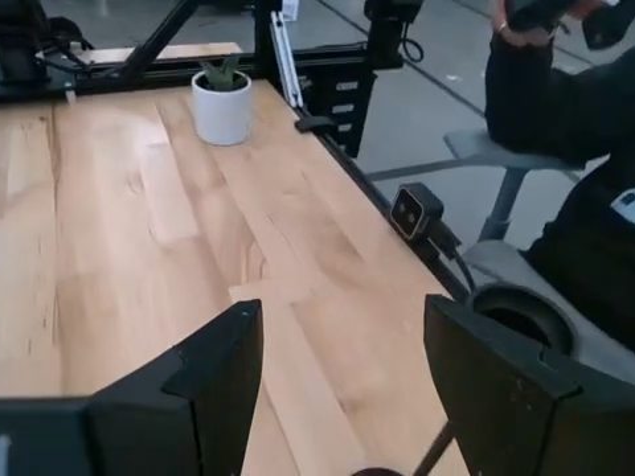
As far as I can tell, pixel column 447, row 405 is 3.6 in from the camera.
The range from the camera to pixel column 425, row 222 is 17.4 in.
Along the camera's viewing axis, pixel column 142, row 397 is 2.3 in out.
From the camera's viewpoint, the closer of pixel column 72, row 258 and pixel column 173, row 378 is pixel column 173, row 378.
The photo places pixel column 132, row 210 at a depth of 17.9 in.
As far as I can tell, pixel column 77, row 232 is 16.6 in from the camera.
